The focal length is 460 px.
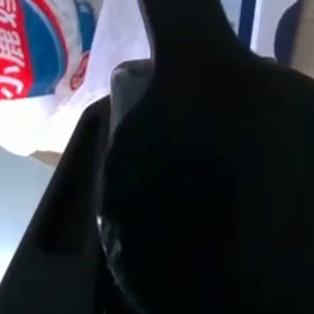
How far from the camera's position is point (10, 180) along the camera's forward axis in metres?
1.891

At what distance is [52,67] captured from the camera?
0.438 metres

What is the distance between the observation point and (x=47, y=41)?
43.4cm

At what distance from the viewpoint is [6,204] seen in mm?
1921

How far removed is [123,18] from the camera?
0.378 m

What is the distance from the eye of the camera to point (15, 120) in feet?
1.452

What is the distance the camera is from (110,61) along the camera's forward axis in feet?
1.241

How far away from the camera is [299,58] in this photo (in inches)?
13.19
